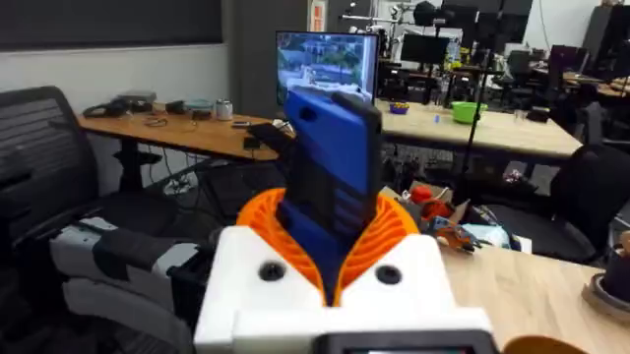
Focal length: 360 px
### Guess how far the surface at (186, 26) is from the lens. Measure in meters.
2.64 meters.

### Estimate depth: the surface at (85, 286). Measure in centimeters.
44 centimeters.

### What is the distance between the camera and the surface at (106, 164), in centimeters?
215 centimeters.

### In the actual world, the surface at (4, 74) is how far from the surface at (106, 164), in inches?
27 inches.

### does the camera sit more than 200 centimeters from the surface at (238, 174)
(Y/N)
N.

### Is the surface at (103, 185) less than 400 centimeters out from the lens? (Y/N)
Y.

